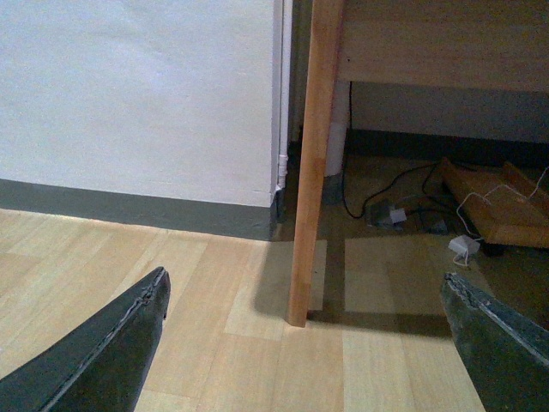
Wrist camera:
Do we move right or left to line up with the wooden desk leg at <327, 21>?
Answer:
Right, judging by the image.
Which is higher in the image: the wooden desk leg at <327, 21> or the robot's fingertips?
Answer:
In the image, the wooden desk leg at <327, 21> appears higher than the robot's fingertips.
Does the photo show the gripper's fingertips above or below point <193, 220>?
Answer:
The gripper's fingertips appear below point <193, 220> in the photo.
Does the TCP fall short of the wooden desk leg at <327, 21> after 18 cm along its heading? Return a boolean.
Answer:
True
